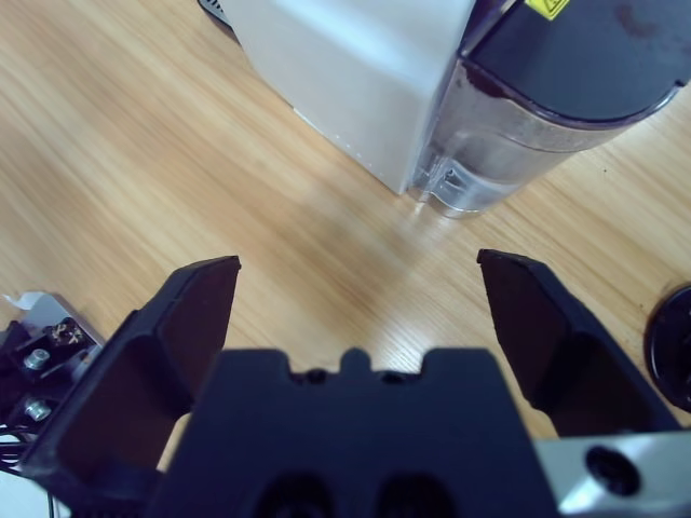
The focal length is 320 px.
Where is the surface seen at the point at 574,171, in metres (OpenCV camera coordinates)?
(0.189, -0.089, 0.274)

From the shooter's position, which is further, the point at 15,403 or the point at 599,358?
the point at 15,403

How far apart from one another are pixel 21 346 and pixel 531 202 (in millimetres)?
441

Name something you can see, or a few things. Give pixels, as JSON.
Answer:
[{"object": "water tank", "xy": [540, 108]}]

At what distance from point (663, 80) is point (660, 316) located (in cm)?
22.9

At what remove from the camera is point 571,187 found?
0.897ft

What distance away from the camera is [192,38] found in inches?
11.81

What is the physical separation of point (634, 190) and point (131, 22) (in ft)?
1.616

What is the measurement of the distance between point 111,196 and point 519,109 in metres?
0.337

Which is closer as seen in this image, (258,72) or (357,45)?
(357,45)

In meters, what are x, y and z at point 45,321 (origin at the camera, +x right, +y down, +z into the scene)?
(-0.278, 0.042, 0.282)

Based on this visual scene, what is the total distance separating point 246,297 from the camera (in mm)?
284

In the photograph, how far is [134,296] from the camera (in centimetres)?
28.9

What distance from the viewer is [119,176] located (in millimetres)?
296

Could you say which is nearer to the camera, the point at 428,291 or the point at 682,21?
the point at 682,21

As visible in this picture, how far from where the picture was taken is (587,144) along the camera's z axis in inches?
4.91

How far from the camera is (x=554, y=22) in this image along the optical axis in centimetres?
11.3

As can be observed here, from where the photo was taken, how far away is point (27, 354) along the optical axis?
0.254 meters
